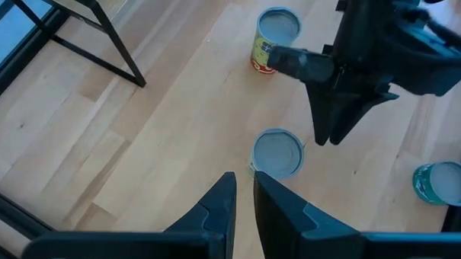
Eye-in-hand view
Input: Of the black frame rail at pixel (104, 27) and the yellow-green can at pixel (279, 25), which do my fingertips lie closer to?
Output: Nearer: the black frame rail
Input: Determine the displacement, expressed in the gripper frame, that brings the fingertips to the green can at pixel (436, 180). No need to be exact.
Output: The TCP reaches the green can at pixel (436, 180) after a tool-frame translation of 302 millimeters to the right, 120 millimeters down and 216 millimeters forward.
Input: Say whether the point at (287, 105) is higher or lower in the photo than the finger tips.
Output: In the photo, the point at (287, 105) appears higher than the finger tips.
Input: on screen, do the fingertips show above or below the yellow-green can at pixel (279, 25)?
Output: In the shot, the fingertips are below the yellow-green can at pixel (279, 25).
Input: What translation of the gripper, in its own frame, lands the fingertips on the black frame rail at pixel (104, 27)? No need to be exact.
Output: The hand-frame displacement from the fingertips to the black frame rail at pixel (104, 27) is 139 millimeters to the left, 80 millimeters up and 203 millimeters forward.
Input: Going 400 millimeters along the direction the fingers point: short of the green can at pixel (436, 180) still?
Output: no
